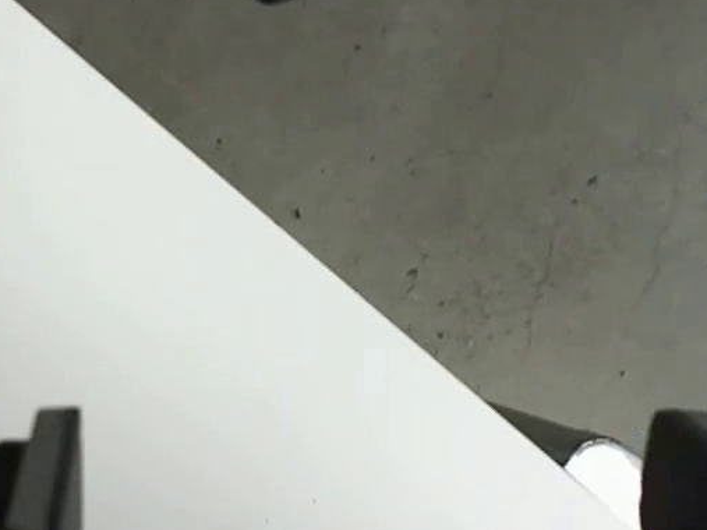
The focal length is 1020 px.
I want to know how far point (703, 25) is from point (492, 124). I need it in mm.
434 millimetres
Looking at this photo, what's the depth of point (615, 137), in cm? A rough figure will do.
176 centimetres
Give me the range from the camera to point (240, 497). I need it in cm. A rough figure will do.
56 centimetres
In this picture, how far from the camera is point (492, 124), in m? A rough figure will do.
1.64 metres
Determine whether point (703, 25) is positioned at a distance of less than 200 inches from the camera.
yes
